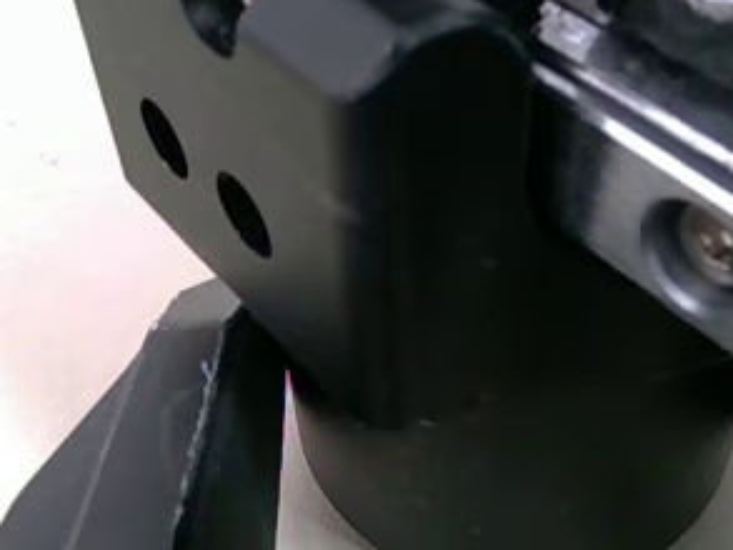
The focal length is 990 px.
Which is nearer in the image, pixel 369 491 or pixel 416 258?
pixel 416 258

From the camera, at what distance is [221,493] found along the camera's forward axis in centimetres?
6.6

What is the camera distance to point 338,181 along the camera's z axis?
5.3cm

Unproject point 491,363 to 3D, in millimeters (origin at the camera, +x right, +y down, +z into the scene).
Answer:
(8, 6, 63)

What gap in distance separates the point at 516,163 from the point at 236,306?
0.03 m

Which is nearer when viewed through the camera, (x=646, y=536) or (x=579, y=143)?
(x=579, y=143)

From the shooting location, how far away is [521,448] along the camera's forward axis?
0.07 metres

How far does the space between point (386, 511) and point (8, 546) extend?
0.107 feet

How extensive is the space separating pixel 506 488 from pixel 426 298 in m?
0.03

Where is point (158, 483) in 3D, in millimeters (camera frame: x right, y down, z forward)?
(-13, 13, 63)

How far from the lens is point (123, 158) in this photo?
75 millimetres

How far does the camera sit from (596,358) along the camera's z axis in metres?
0.07

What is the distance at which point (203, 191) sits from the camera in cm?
6.6

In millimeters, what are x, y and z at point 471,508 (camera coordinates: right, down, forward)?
(9, 19, 80)

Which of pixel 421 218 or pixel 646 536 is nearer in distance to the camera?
pixel 421 218

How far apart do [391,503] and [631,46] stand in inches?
1.77

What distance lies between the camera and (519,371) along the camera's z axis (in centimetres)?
6.5

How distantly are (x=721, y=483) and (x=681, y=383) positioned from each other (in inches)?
1.27

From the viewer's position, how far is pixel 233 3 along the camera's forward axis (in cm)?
5.9

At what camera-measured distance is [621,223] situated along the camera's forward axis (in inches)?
2.14
